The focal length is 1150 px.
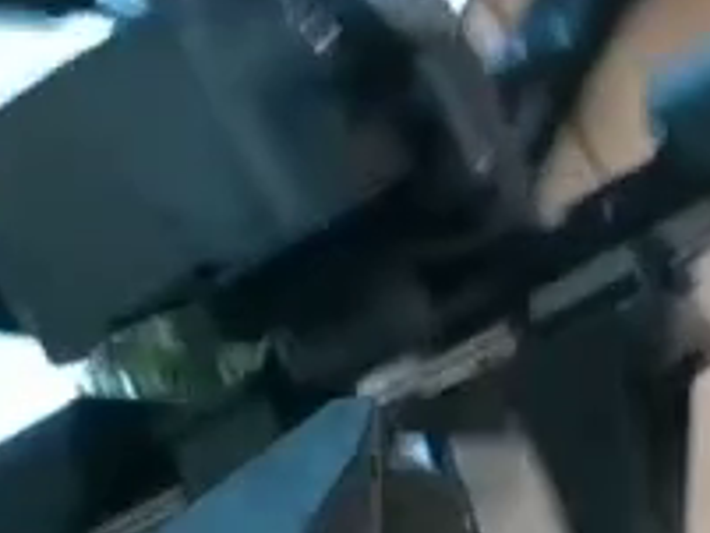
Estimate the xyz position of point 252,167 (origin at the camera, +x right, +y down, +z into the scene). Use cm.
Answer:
(-1.4, -1.4, 16.7)

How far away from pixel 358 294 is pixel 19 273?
4.9 centimetres

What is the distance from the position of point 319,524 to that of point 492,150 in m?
0.100

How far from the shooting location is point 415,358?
172 mm

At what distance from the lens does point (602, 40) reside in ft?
1.920

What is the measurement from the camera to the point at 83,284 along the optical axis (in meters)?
0.170

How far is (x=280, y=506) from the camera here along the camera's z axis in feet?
0.267

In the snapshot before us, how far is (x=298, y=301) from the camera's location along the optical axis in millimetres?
176

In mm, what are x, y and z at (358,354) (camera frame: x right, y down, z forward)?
(1, 13, 174)

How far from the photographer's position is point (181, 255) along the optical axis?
0.169m

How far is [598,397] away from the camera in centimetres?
16.6

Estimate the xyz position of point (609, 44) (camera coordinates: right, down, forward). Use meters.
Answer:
(0.133, -0.116, 0.585)

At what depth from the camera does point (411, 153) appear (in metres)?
0.170

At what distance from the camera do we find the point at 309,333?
176mm
